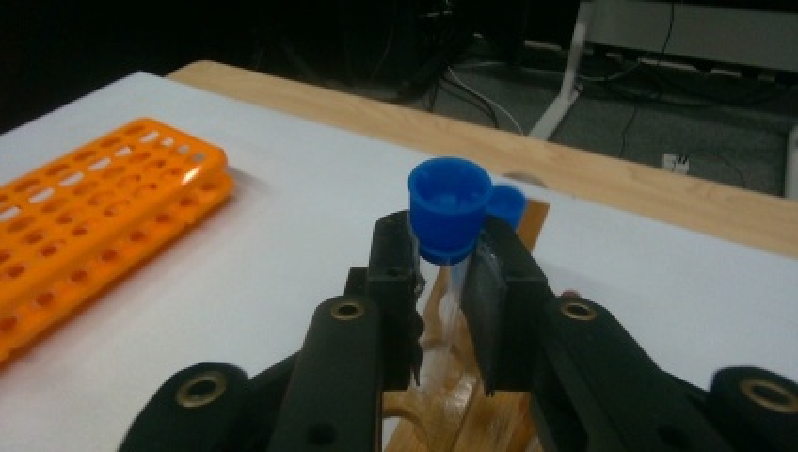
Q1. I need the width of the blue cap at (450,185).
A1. Around 13 mm across.

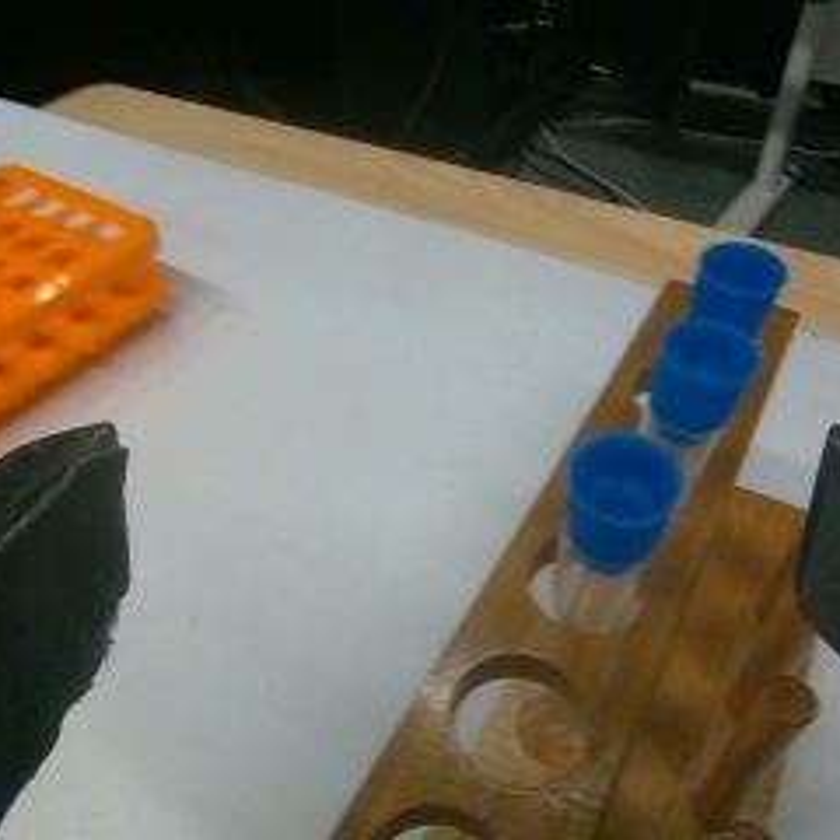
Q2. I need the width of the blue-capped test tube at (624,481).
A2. Around 13 mm across.

